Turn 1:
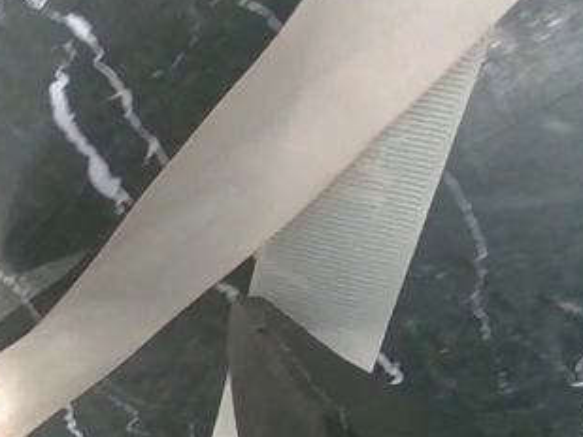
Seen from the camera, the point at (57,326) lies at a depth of 6.2 in.
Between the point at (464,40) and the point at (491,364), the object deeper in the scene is the point at (491,364).
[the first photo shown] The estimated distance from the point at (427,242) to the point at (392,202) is 0.4 in.
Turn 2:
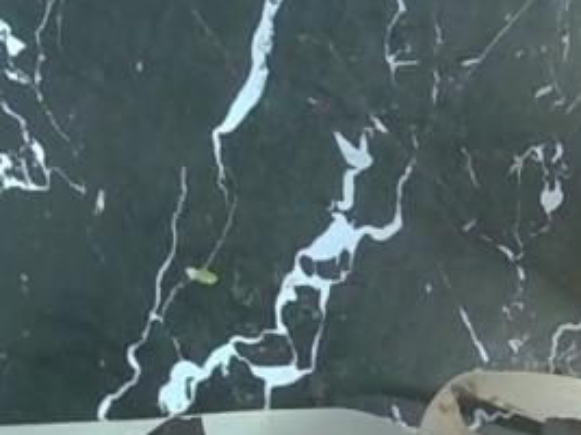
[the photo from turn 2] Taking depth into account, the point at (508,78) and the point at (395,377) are 3.6 in apart.
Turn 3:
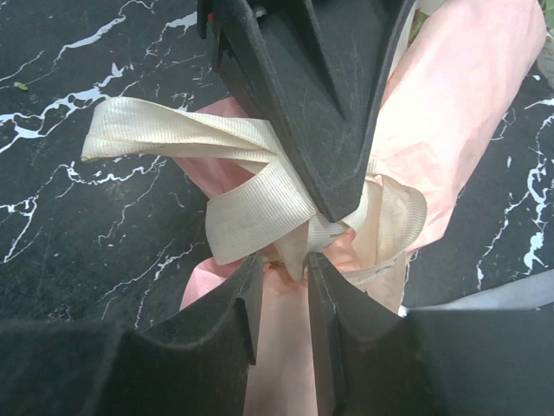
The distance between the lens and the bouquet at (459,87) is 7.7 in.
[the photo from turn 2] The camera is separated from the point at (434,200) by 10.4 in.
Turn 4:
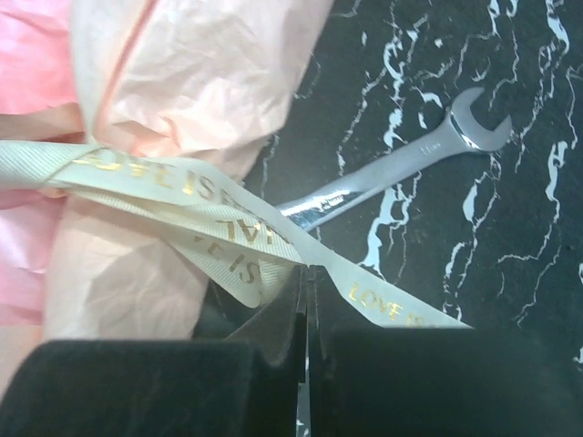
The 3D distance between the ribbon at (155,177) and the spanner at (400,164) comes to 6.2 in.
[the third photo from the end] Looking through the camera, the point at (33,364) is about 12.6 in away.
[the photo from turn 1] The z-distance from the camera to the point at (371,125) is 5.4 in.
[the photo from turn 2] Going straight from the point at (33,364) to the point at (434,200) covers 5.9 in.
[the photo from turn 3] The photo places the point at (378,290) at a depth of 6.4 in.
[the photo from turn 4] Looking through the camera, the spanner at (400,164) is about 9.7 in away.
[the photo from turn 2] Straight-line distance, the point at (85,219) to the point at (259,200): 2.4 in.
